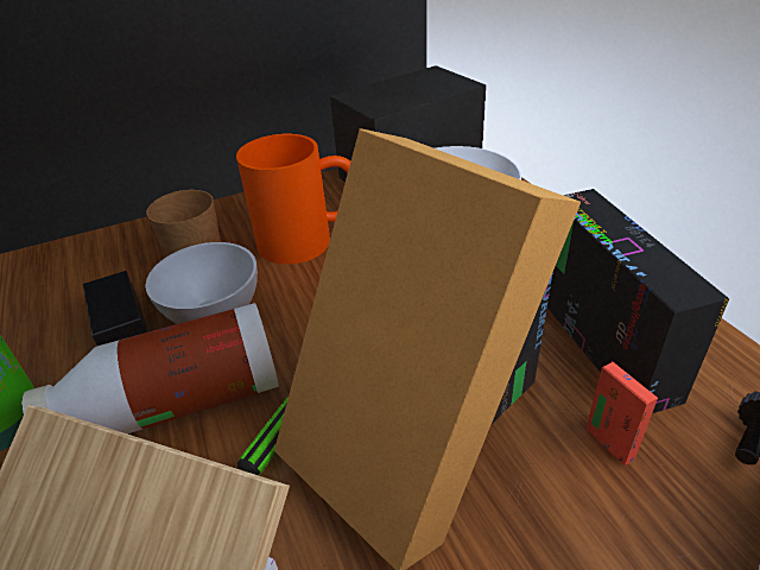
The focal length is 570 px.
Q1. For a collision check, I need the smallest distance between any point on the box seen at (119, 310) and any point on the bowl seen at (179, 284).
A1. about 1.3 centimeters

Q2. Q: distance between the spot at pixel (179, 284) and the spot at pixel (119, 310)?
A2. about 5.6 centimeters

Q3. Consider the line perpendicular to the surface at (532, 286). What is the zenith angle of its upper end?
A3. about 90°

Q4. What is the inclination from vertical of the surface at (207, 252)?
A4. about 10°

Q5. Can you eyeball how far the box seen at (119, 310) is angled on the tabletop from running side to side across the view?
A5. about 62°

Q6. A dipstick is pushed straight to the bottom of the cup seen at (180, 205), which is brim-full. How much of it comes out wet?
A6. about 5.8 centimeters

